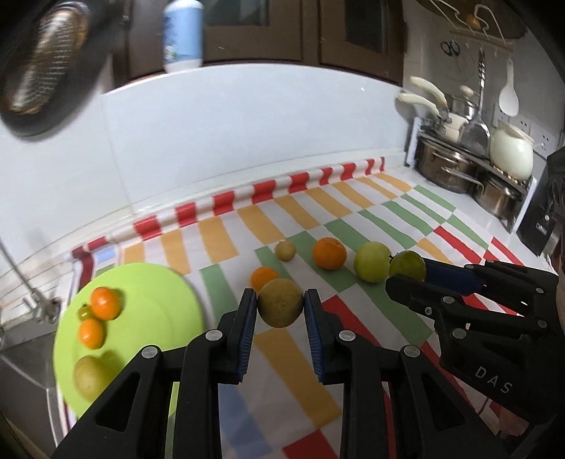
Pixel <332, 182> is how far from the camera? approx. 454 mm
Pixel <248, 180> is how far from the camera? approx. 371 mm
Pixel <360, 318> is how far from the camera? approx. 212 mm
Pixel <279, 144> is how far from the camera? approx. 369 mm
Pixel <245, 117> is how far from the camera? approx. 309 mm
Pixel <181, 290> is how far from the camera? approx. 220 mm
